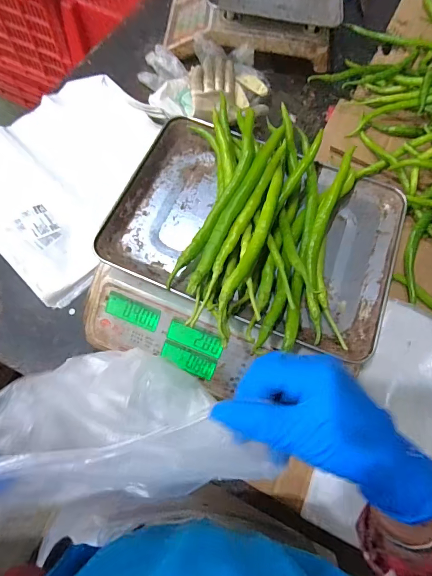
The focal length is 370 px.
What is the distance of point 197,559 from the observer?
0.879 ft

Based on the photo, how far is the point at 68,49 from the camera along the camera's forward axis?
1.162 meters

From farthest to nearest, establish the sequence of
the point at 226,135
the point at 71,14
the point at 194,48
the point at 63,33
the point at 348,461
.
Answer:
the point at 63,33, the point at 71,14, the point at 194,48, the point at 226,135, the point at 348,461

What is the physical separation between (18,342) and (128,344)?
15.5cm

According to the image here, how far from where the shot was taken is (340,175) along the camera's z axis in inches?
17.55

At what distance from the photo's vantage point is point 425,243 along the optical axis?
58.9cm

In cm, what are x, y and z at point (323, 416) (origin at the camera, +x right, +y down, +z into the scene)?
(6.5, 7.7, 23.1)

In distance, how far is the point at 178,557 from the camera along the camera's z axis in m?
0.273

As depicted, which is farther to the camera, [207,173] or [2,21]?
[2,21]

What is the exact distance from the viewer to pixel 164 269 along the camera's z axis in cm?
42.4

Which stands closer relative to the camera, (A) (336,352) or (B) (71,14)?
(A) (336,352)

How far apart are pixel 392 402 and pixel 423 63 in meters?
0.643

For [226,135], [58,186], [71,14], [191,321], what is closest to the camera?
[191,321]

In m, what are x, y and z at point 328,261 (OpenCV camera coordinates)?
(0.135, -0.033, 0.450)

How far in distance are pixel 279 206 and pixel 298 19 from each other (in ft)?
1.467

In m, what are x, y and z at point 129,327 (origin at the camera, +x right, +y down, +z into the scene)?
(-0.109, 0.048, 0.462)

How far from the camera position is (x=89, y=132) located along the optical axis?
0.591 m

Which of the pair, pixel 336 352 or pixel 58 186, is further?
pixel 58 186

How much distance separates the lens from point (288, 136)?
0.456 metres

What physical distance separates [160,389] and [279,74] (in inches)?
26.59

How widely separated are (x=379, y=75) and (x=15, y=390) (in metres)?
0.769

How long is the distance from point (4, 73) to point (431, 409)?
1.842 meters

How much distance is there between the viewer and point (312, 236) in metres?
0.426
